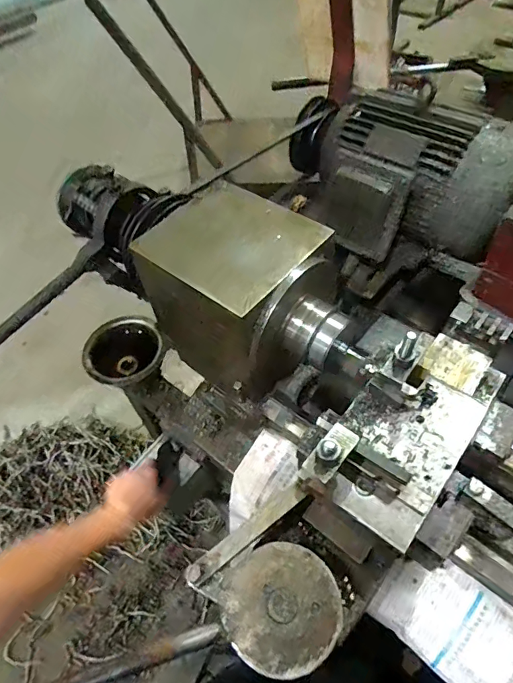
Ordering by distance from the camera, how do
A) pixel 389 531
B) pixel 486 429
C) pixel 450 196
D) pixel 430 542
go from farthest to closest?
pixel 450 196 → pixel 486 429 → pixel 430 542 → pixel 389 531

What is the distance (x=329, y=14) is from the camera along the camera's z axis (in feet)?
2.631

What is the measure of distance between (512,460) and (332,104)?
1.979ft

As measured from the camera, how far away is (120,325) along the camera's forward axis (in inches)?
28.88

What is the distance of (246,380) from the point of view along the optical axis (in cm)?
50.7

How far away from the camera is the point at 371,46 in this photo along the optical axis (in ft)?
2.665

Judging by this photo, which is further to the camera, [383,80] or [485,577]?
[383,80]

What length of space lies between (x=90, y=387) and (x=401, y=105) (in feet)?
4.292

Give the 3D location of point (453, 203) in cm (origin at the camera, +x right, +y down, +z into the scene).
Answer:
(26.8, -18.9, 59.1)

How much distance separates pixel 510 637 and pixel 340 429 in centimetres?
30.5

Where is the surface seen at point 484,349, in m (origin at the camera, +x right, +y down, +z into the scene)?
(0.276, 0.010, 0.524)

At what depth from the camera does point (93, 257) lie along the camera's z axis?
0.589 meters

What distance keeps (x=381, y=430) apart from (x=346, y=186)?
366mm

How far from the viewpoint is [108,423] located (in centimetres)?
153.4

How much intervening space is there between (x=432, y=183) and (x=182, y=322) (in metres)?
0.393

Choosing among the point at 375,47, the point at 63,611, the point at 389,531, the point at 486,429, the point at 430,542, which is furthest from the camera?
the point at 63,611

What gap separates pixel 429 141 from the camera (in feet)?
1.987

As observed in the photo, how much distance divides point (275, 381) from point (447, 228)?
12.85 inches

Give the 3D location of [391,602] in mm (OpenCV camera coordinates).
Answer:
(157, 302, 503)

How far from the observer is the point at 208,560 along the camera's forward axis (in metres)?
0.395

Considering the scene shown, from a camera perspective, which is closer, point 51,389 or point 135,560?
point 135,560

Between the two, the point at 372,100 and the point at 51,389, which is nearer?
the point at 372,100

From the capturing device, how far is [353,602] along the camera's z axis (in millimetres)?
391
